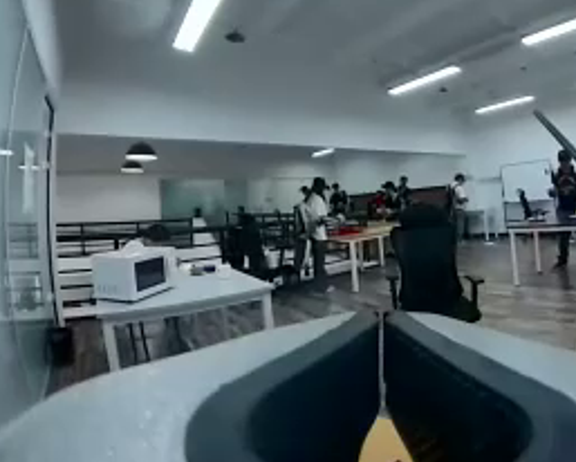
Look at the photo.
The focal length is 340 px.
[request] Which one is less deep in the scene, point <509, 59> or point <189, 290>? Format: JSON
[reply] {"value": "point <189, 290>"}
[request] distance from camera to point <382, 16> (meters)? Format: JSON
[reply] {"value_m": 3.63}
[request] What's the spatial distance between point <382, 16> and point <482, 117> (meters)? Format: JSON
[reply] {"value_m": 3.00}
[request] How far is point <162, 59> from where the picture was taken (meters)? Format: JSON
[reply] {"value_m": 4.03}
